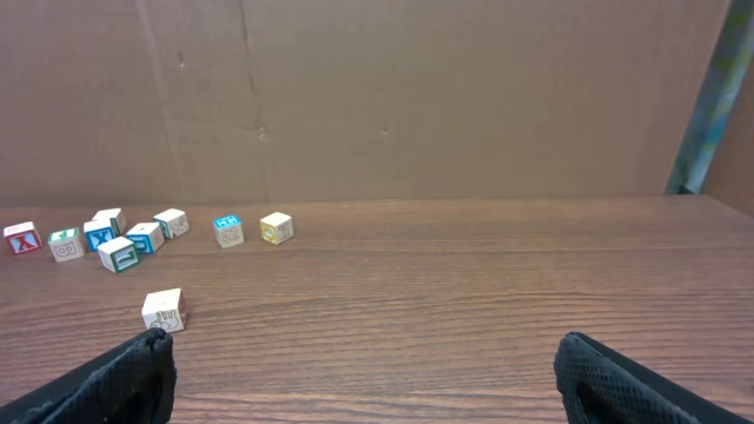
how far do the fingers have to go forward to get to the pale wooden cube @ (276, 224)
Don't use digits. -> thirty-eight centimetres
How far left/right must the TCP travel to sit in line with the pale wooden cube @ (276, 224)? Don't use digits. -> left: thirteen centimetres
